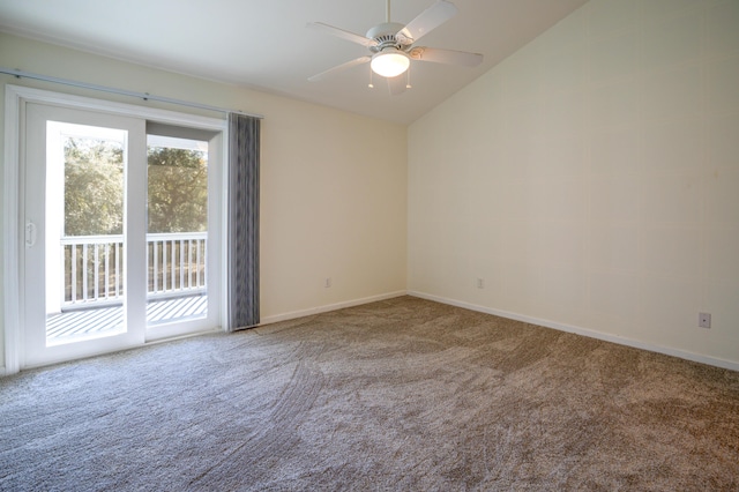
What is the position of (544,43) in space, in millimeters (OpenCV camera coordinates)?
(1965, -2277, 4031)

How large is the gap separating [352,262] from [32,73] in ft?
12.0

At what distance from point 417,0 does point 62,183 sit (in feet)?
11.3

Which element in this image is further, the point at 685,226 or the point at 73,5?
the point at 685,226

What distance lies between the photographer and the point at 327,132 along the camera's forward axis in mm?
4684

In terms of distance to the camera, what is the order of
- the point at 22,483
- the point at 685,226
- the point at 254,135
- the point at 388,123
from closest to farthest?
the point at 22,483, the point at 685,226, the point at 254,135, the point at 388,123

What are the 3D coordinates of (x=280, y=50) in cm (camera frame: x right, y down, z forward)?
(-85, -186, 340)

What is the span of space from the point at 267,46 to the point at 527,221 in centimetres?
335

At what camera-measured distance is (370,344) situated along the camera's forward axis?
3.55 metres

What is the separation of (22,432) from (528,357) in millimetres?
3635

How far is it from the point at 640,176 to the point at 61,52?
5.19 meters

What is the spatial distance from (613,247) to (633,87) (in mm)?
1539

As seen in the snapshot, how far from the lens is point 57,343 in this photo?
307 cm

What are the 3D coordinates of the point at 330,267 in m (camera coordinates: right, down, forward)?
(-0.52, 0.29, 4.81)

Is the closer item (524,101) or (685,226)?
(685,226)

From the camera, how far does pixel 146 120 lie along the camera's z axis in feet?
11.1

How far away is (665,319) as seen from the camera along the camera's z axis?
3.28 metres

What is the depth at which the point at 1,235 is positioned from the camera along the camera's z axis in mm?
2771

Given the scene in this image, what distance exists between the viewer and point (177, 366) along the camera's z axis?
3029 millimetres

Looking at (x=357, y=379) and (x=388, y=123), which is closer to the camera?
(x=357, y=379)

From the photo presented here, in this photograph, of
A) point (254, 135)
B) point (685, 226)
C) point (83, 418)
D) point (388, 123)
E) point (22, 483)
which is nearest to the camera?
point (22, 483)

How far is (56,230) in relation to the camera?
10.8 feet

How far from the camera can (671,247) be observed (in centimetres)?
322
